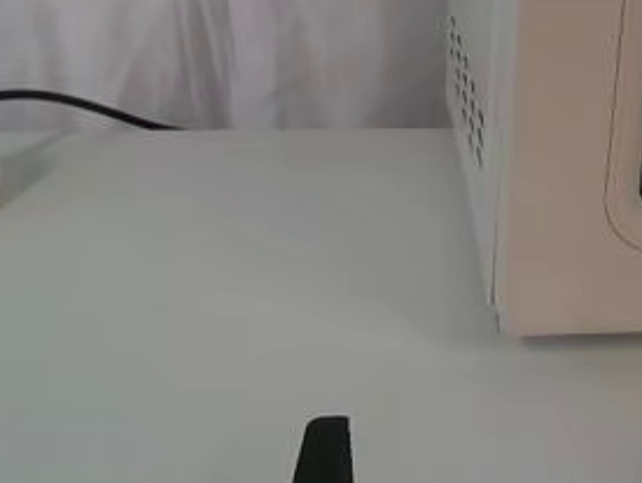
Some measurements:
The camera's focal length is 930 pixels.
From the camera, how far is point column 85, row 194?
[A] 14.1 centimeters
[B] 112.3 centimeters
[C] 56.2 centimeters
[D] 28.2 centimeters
C
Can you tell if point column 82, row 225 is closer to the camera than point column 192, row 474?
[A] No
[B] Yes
A
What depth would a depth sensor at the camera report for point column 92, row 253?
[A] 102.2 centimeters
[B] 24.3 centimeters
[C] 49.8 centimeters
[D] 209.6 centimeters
C
